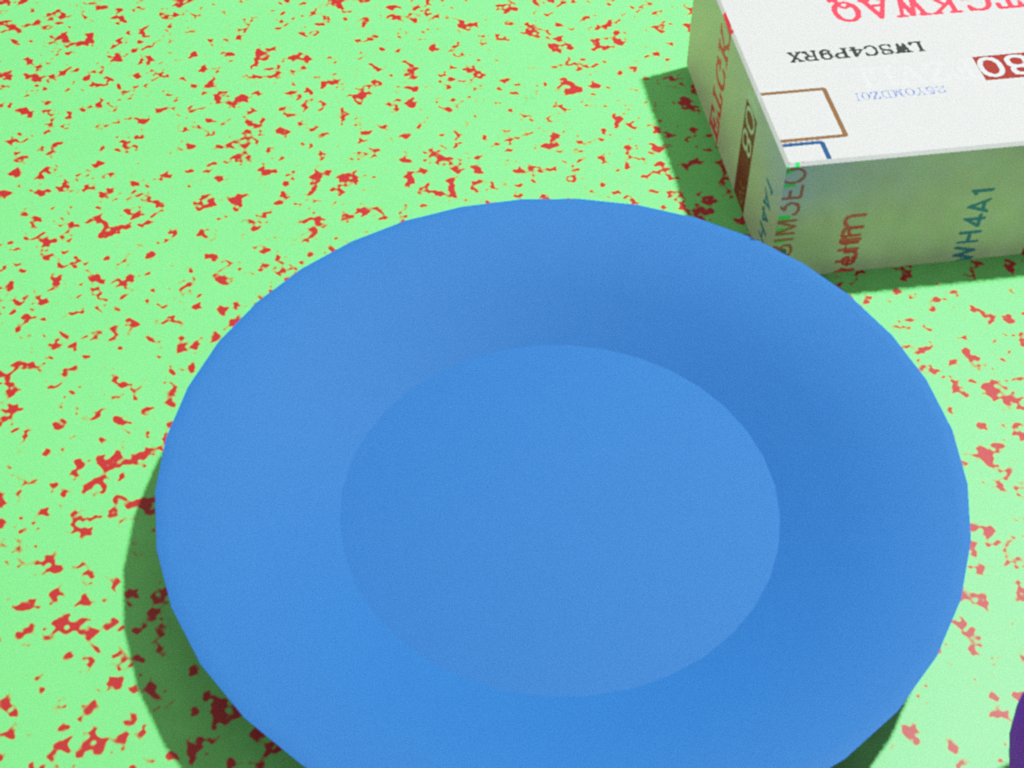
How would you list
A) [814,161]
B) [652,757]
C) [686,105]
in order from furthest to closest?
[686,105]
[814,161]
[652,757]

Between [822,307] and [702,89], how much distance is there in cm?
10.6

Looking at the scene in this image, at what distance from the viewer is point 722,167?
0.41 m

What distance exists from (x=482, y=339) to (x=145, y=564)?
0.320 ft

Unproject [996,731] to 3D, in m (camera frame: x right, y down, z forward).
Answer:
(0.098, 0.070, 0.292)

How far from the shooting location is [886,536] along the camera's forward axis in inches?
12.11

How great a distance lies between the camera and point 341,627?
299mm

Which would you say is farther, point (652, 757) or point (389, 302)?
point (389, 302)

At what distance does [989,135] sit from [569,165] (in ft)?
0.38

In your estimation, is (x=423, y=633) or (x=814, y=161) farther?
(x=814, y=161)

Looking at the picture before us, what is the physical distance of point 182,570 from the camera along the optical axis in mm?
296

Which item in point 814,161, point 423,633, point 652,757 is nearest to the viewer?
point 652,757

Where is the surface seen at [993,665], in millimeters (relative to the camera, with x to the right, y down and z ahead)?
(101, 59, 302)

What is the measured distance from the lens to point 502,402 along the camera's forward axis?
34.6cm

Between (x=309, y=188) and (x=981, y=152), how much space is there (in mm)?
180

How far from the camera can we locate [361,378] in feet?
1.14

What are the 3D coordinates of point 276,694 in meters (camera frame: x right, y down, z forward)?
(-0.045, 0.060, 0.279)

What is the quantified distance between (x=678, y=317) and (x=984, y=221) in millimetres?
87

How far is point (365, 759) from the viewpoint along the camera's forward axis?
26.9 centimetres

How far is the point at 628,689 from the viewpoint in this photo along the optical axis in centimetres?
29.4

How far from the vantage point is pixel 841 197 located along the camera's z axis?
1.185 feet

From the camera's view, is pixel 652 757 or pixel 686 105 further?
pixel 686 105
